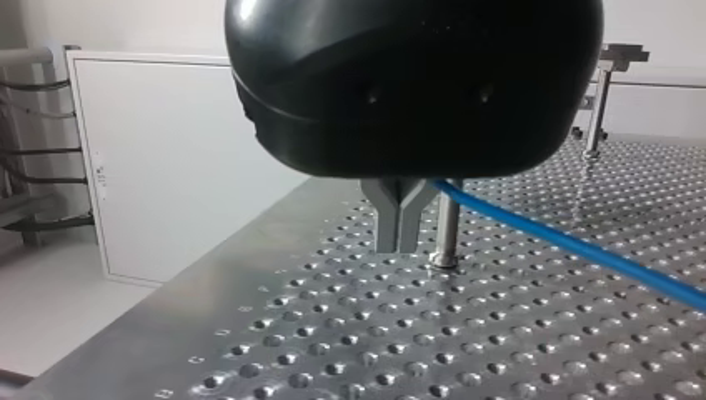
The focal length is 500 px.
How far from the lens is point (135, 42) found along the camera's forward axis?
160.8 cm

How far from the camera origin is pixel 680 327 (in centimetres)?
23.1

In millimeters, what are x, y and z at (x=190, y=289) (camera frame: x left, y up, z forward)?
(83, -36, 250)

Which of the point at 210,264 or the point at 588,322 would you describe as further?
the point at 210,264

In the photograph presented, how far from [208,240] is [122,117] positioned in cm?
42.1

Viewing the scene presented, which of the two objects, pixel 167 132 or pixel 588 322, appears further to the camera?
pixel 167 132

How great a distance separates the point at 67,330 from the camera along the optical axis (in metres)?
1.370

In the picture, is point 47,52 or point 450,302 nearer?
point 450,302

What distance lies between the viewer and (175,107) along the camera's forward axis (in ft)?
4.497

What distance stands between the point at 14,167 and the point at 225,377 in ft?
6.371

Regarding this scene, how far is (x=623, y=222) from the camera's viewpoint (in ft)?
1.169

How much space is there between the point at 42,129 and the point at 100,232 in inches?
18.81

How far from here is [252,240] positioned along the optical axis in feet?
1.012

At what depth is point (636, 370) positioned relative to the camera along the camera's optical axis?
201 millimetres

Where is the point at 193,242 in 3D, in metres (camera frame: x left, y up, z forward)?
(0.494, -0.080, 1.519)

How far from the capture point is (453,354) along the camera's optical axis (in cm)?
20.6

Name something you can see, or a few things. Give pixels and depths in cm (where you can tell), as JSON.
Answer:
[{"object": "blue cable", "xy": [565, 244]}, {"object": "short post", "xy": [448, 234], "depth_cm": 27.6}]

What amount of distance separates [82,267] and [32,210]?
30.8cm
